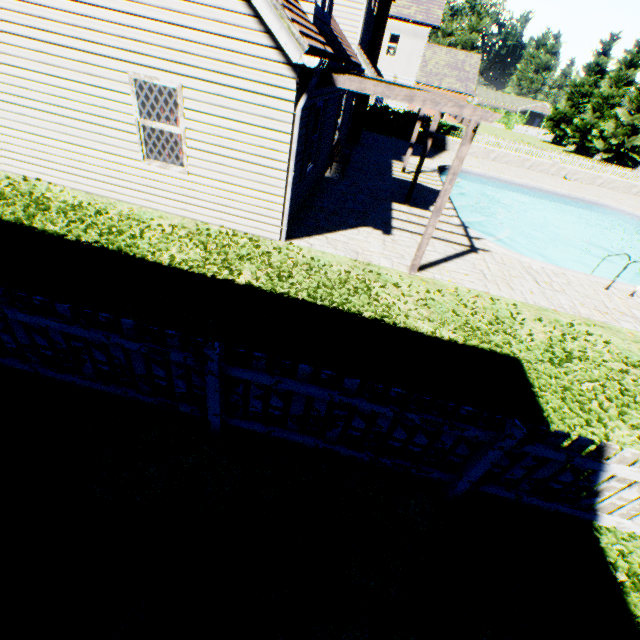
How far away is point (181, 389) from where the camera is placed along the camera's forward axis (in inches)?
129

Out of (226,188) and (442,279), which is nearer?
(226,188)

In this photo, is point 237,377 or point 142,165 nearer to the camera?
point 237,377

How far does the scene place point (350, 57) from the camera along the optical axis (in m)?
9.92

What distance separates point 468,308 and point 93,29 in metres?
8.58

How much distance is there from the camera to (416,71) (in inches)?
1061

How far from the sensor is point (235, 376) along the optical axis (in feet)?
9.87

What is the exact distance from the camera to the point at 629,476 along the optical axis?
2822 mm

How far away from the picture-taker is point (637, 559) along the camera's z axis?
338 centimetres

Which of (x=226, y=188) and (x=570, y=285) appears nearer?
(x=226, y=188)

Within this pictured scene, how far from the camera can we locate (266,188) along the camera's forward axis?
262 inches

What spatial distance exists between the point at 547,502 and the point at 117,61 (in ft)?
30.1

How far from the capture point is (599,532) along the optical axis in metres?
3.49

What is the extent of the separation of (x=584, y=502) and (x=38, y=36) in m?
10.7

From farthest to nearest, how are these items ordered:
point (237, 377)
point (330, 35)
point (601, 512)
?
point (330, 35) > point (601, 512) > point (237, 377)

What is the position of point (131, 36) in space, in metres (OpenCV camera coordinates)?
(-3.24, -4.87, 5.50)

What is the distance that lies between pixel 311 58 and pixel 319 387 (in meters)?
4.87

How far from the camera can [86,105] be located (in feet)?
20.7

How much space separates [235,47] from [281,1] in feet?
3.73

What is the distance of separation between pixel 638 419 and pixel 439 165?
16457 millimetres

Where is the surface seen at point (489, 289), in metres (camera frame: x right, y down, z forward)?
(3.93, -0.71, 7.41)

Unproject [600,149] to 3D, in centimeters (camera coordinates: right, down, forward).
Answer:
(2936, -1785, 3350)

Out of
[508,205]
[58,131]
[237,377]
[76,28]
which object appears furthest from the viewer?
[508,205]
